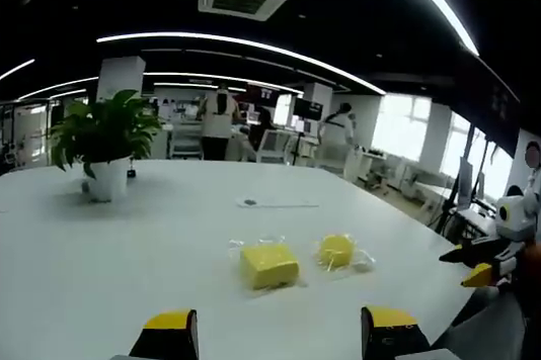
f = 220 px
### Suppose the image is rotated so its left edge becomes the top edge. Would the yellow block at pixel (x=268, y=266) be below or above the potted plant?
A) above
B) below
B) below

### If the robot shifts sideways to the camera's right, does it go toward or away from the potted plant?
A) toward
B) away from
B) away from

